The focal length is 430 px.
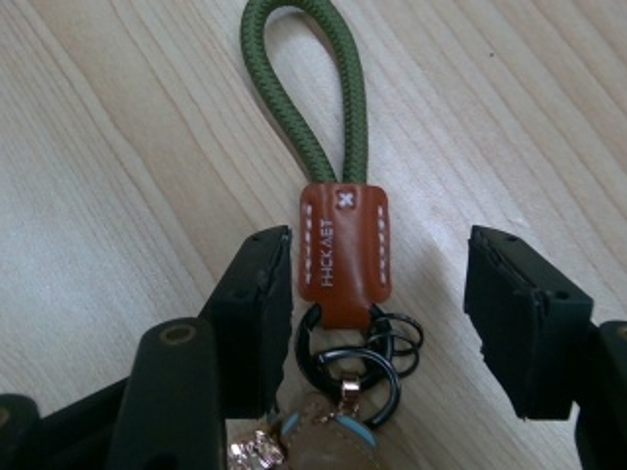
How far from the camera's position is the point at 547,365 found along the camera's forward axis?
68 millimetres

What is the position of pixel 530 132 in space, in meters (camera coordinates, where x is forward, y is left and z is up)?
(0.125, -0.066, 0.032)

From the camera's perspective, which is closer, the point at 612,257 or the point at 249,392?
the point at 249,392

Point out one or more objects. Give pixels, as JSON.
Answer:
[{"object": "green cord keychain", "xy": [308, 93]}]

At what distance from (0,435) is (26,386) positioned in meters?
0.09

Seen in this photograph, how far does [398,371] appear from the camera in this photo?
0.12m

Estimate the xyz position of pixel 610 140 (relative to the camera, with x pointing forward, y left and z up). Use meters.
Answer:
(0.123, -0.091, 0.029)

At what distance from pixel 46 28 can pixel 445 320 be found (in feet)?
0.51

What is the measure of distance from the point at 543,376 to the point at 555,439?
6.6cm

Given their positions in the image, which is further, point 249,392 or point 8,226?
point 8,226

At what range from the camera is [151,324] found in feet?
0.42

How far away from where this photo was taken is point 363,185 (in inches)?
4.61

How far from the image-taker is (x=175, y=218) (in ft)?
0.43

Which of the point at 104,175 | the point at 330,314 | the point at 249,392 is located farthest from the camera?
the point at 104,175

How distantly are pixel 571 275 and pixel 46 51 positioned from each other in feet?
0.58

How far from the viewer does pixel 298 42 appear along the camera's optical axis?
0.440 feet

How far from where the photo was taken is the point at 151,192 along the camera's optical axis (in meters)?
0.13

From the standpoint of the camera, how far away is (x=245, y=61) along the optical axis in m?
0.13
